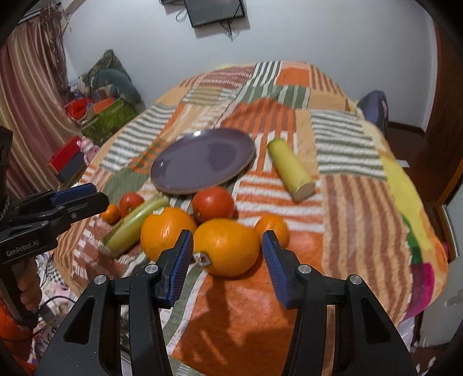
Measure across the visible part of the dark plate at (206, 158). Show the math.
Actual span ~ 19.0 cm
Edges: (151, 177), (253, 142)
Span in the image = sqrt((253 - 151)**2 + (177 - 142)**2) = 108 px
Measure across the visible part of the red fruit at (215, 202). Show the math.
Actual span ~ 4.8 cm
Edges: (192, 207), (233, 200)
Span in the image = sqrt((233 - 192)**2 + (207 - 200)**2) = 42 px
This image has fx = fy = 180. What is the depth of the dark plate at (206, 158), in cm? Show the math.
Distance from the camera = focal length * actual span / span in the image = 180 * 19.0 / 108 = 31.7 cm
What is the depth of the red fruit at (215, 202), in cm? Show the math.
Distance from the camera = focal length * actual span / span in the image = 180 * 4.8 / 42 = 20.6 cm
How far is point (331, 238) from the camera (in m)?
0.17
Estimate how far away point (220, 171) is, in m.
0.28
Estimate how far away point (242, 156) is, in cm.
28.9
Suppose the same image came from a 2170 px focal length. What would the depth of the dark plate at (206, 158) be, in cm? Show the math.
Distance from the camera = focal length * actual span / span in the image = 2170 * 19.0 / 108 = 381.8 cm
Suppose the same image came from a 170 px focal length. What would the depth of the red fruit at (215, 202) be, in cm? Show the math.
Distance from the camera = focal length * actual span / span in the image = 170 * 4.8 / 42 = 19.4 cm
